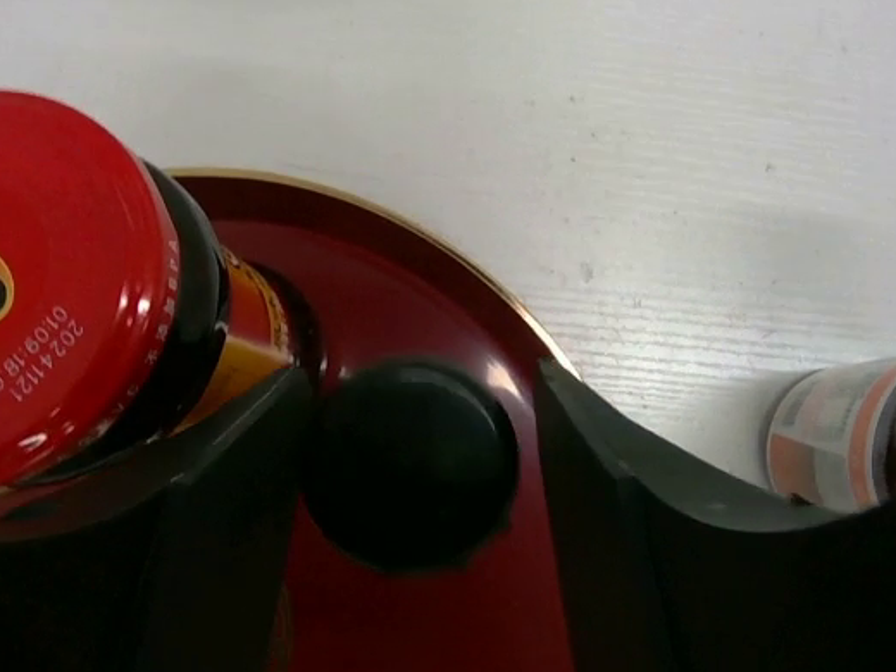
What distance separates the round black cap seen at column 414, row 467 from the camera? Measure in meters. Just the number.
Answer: 0.124
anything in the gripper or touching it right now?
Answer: There's a round dark object between the two fingers, but I can't tell for sure from this view whether they're touching it.
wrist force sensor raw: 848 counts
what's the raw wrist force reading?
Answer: The wrist force sensor reads 848 counts raw.
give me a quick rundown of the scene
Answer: A dark red round tray or plate with a gold rim sits on a white wood-grain surface. A jar with a red lid is on the left, and a round dark object sits over the red tray between the black gripper fingers. A white and orange-pink cylindrical container is partly visible at the right edge.
